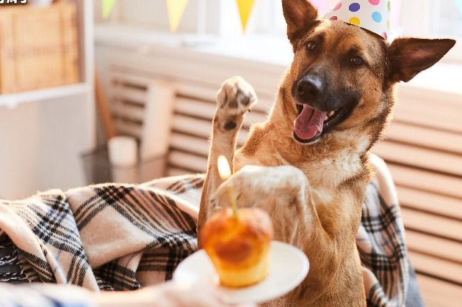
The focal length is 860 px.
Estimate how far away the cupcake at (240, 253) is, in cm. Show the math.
Endpoints: (237, 208), (237, 288)
Actual span ≈ 9.0 cm
Span in pixels = 288 - 208 = 80 px
Distance = focal length · actual span / span in pixels = 860 · 9.0 / 80 = 96.8 cm
